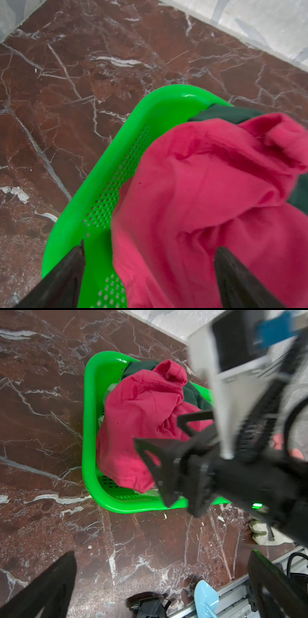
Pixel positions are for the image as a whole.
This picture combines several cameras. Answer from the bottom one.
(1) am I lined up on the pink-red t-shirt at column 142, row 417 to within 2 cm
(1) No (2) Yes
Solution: (1) No
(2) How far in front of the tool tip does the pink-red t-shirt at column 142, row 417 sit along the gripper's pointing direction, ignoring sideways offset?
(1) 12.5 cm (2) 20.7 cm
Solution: (2) 20.7 cm
